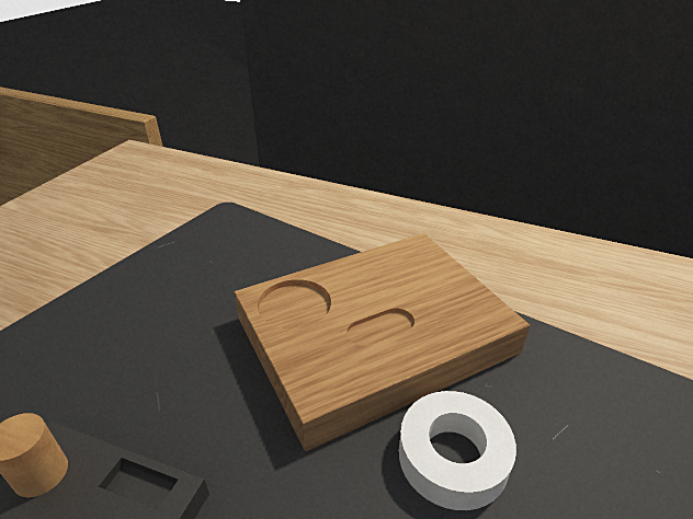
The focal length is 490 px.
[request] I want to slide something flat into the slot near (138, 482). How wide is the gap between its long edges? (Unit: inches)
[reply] 0.7 inches
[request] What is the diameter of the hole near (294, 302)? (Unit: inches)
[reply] 2.1 inches
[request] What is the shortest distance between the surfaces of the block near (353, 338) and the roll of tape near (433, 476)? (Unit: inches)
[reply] 0.4 inches
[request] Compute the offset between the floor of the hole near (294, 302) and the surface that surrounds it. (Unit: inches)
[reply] 0.2 inches
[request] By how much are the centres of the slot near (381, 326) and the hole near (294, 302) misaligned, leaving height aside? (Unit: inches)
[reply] 2.5 inches
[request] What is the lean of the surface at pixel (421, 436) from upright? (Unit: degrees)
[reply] 90 degrees
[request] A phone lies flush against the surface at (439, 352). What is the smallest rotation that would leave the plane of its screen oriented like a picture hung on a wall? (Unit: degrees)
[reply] 90 degrees
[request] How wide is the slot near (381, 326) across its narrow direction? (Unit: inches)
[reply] 0.9 inches
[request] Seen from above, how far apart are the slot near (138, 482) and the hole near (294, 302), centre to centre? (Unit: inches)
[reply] 5.7 inches
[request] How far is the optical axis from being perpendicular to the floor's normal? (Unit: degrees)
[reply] 37 degrees
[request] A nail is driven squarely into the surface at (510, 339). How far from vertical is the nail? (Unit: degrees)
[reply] 89 degrees
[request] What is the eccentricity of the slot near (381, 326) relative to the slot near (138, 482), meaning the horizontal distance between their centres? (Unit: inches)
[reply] 6.6 inches
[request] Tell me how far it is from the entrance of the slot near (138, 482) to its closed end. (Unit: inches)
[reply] 0.3 inches
